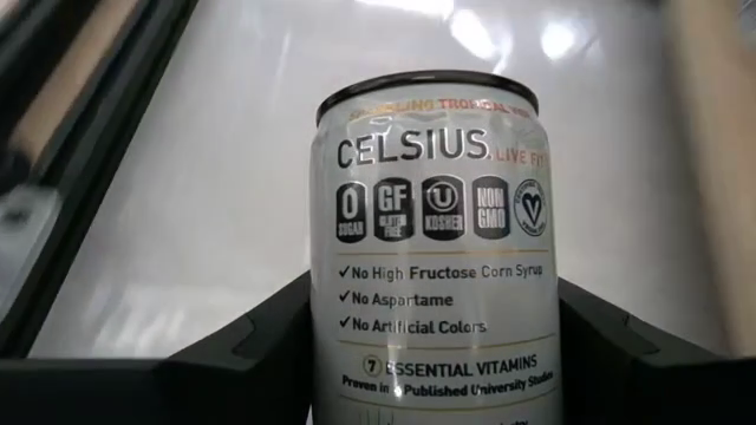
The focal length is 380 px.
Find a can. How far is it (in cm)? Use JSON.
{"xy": [434, 300], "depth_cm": 6.4}
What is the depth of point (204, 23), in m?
0.23
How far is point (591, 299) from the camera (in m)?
0.08
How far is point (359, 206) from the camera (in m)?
0.07
